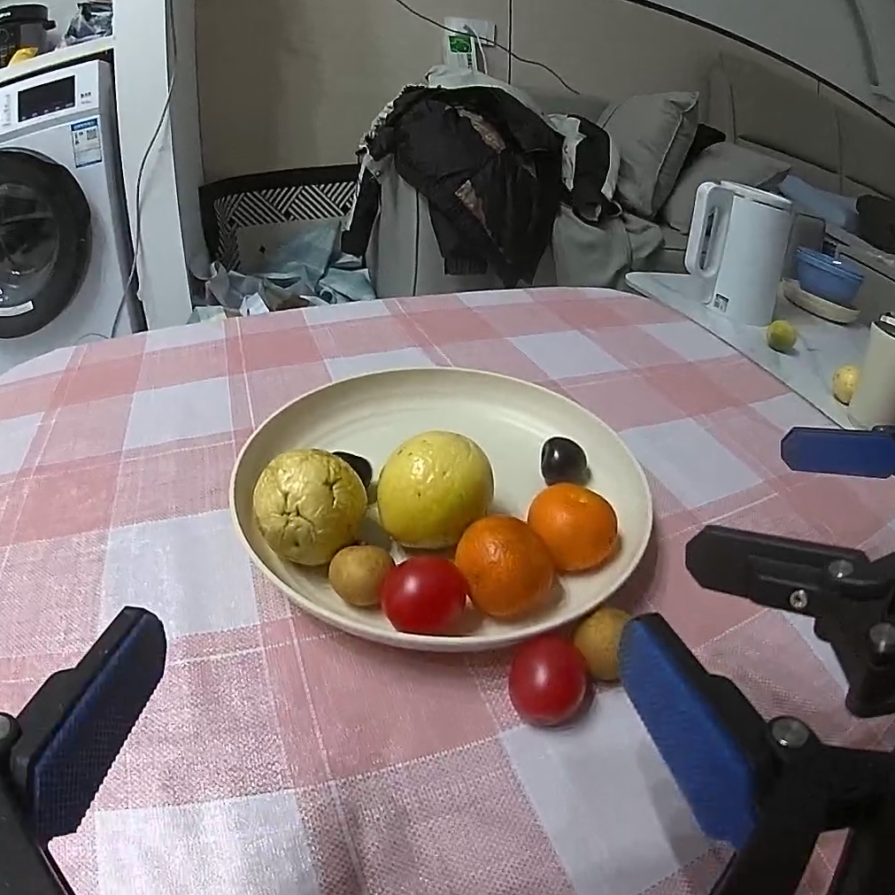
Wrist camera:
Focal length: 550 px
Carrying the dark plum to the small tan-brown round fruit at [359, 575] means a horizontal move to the left in the frame.
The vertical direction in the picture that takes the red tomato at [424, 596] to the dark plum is up.
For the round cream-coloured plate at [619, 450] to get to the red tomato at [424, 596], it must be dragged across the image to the left.
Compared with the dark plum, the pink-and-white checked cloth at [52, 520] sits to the left in the photo.
